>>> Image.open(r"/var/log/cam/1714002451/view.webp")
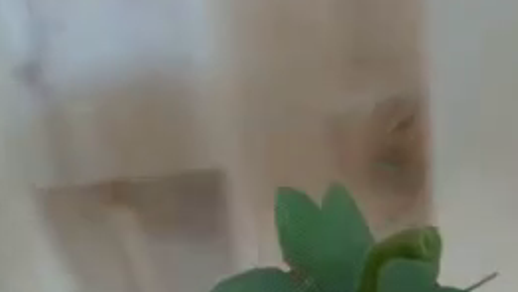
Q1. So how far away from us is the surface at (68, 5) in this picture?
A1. 132 mm.

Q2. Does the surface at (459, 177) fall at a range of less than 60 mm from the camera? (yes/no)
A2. No.

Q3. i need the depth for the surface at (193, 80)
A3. 134 mm.

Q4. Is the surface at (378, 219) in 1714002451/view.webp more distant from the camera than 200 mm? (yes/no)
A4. No.

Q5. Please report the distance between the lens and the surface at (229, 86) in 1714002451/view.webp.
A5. 134 mm.

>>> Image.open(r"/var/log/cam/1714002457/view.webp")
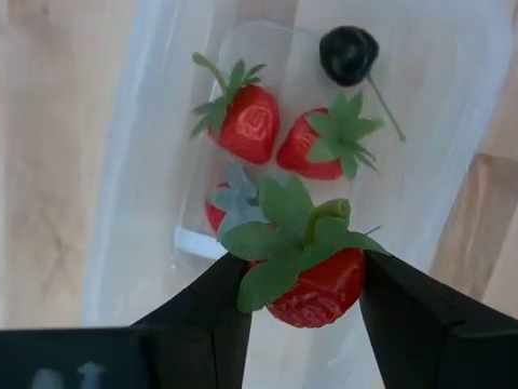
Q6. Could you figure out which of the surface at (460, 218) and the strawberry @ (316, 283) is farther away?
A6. The surface at (460, 218).

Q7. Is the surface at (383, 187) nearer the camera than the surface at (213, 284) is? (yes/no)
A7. No.

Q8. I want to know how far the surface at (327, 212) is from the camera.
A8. 94 mm.

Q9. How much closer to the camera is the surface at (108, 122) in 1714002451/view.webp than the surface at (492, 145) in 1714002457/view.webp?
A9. 31 mm.

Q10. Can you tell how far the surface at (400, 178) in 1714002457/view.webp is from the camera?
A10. 172 mm.

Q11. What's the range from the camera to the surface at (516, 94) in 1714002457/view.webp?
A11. 161 mm.

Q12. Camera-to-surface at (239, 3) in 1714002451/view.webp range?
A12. 131 mm.

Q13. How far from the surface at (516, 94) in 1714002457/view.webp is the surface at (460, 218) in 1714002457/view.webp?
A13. 65 mm.

